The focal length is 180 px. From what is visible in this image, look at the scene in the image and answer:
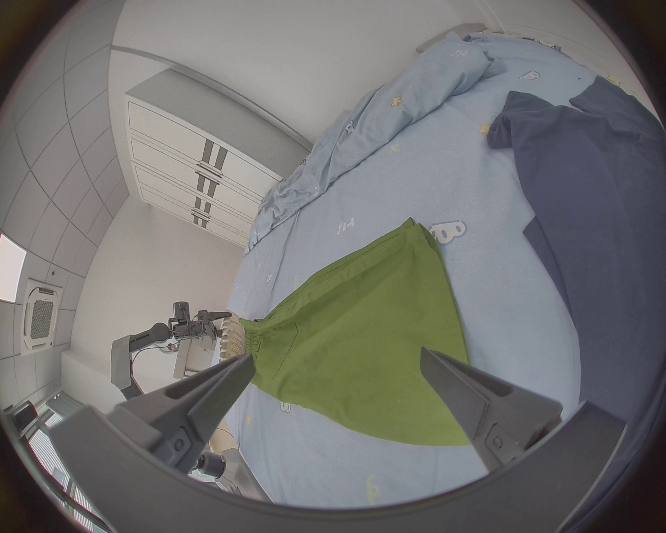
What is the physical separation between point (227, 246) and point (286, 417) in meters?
2.717

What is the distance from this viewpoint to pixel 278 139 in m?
1.291

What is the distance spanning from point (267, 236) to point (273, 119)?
3.700 ft

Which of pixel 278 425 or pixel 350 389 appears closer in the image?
pixel 350 389

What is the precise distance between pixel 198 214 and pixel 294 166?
4.567 feet

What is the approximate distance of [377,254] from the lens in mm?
236

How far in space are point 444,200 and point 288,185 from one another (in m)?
0.794

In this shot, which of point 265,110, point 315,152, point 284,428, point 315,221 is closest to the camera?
point 284,428

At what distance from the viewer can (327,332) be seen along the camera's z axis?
10.18 inches

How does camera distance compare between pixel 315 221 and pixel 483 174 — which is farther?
pixel 315 221

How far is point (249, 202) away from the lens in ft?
5.122

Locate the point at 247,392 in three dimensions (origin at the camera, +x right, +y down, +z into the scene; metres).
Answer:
(-0.265, 0.391, 0.460)

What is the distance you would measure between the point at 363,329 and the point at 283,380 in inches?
6.84

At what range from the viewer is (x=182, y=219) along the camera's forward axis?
199.2cm

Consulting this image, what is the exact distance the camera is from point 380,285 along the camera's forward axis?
0.793 ft

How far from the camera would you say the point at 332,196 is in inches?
20.51

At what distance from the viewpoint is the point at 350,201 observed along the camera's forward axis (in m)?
0.428

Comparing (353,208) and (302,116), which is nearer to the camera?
(353,208)

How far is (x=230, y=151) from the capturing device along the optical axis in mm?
1044

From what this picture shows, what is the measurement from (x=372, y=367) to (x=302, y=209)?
24.57 inches

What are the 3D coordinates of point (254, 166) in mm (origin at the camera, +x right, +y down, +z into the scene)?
(-578, -746, 1167)

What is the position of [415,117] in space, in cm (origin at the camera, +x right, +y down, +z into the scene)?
(20.1, -36.4, 33.4)

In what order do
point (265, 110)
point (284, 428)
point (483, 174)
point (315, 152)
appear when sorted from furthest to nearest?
point (265, 110) > point (315, 152) > point (284, 428) > point (483, 174)
